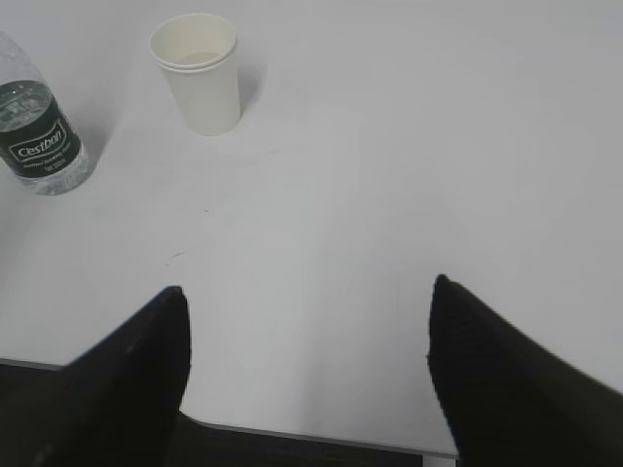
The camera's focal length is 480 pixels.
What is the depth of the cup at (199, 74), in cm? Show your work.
Actual span: about 6.2 cm
Opposite edges: (171, 89), (235, 56)
Span in pixels = sqrt((235 - 171)^2 + (89 - 56)^2) = 72 px
Distance from the camera = focal length * actual span / span in pixels = 480 * 6.2 / 72 = 41.3 cm
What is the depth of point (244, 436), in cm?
30.6
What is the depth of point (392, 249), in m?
0.376
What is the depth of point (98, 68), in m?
0.506
